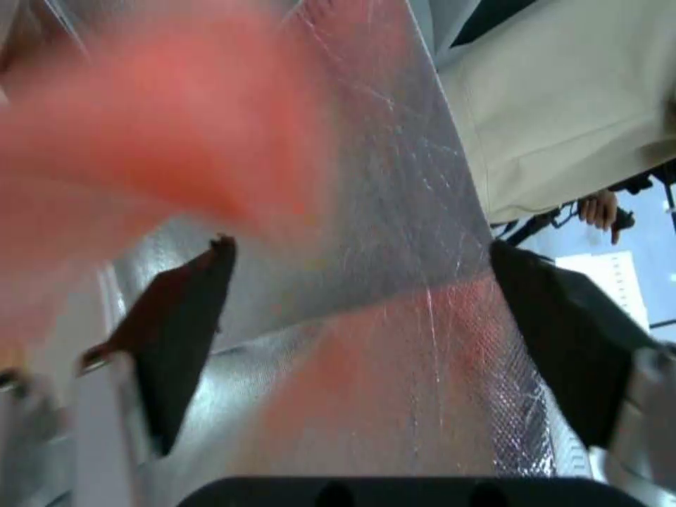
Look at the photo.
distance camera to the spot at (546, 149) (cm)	64.0
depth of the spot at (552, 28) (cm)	63.3
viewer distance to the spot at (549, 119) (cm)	63.0
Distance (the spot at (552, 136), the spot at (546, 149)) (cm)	2.0
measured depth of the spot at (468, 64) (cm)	70.6
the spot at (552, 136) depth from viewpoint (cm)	62.9
